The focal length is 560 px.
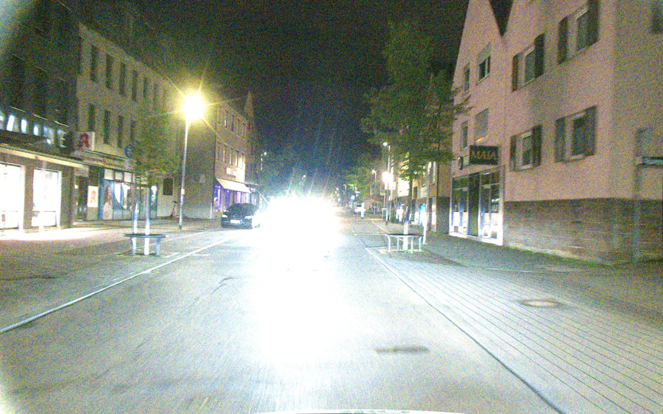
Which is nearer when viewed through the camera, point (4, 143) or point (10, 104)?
point (4, 143)

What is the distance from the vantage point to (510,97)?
21.6m

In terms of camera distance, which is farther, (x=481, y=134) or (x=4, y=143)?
(x=481, y=134)

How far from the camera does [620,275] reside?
1205cm

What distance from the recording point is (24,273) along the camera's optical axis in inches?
449

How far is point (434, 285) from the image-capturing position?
36.2ft

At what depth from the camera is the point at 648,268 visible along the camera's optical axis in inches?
505

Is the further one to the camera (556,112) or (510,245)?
(510,245)

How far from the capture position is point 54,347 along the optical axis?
600cm

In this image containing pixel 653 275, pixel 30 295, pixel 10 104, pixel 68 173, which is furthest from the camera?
pixel 68 173

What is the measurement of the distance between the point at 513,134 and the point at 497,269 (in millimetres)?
8925

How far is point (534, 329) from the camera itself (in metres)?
7.08

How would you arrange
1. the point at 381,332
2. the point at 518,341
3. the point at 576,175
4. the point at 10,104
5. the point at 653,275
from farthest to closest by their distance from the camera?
the point at 10,104 > the point at 576,175 > the point at 653,275 > the point at 381,332 > the point at 518,341

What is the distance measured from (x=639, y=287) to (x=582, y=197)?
5579 millimetres

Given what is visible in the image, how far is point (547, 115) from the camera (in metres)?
18.0

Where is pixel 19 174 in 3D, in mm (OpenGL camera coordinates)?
(-14336, 1265, -25164)

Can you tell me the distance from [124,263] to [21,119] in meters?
10.7

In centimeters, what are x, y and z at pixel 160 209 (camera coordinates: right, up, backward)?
(-1271, -39, -4020)

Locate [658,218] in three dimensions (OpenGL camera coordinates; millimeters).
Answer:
(7981, -365, -13844)

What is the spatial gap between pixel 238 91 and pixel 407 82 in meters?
52.6

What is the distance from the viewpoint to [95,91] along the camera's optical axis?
29940 millimetres

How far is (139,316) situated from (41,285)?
336 centimetres

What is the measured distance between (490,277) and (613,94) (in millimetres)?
5830
